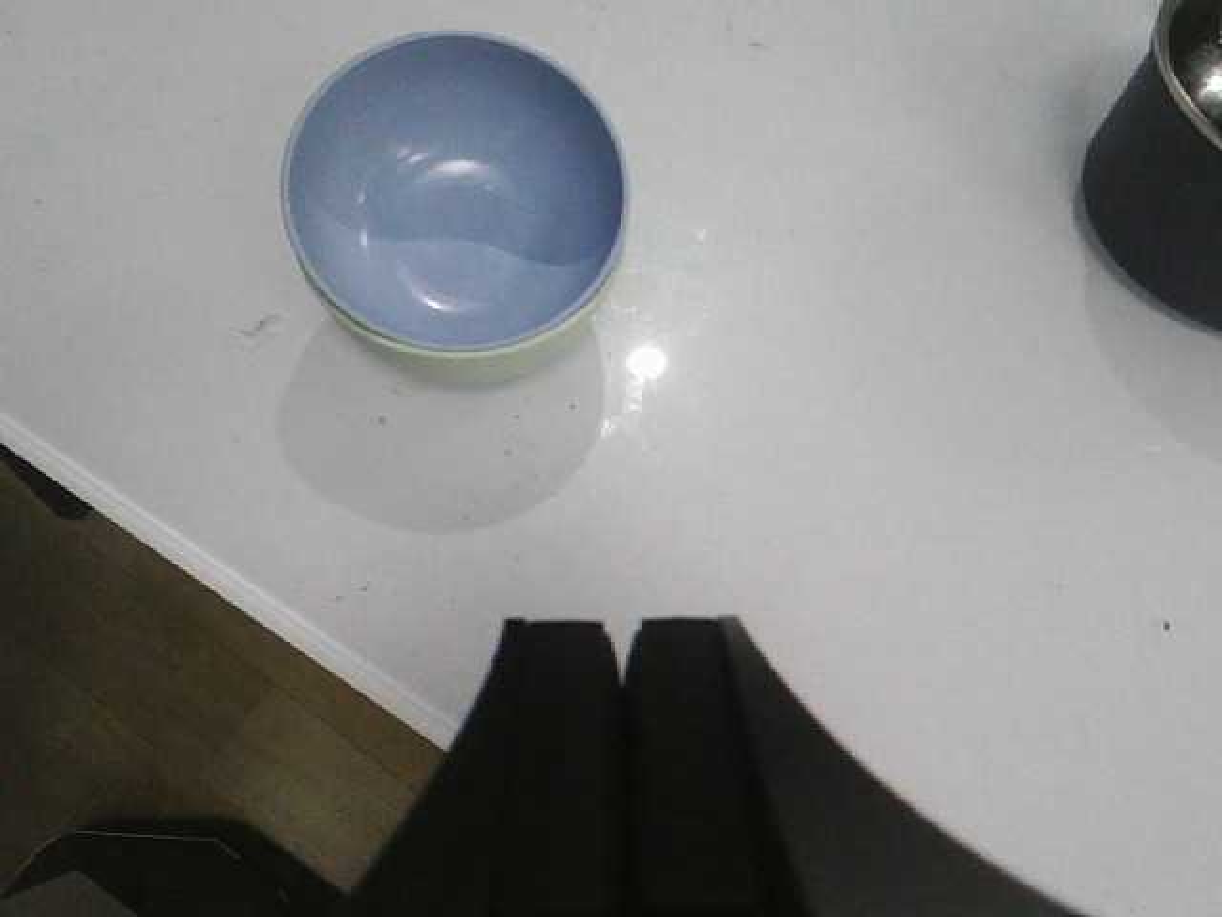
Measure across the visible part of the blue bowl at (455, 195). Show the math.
True span ≈ 13.4 cm
Edge pixels: (283, 194), (625, 194)
Apparent span = 625 − 283 = 342 px
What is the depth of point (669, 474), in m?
0.404
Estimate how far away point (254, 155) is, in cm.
47.0
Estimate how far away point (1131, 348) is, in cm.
45.0
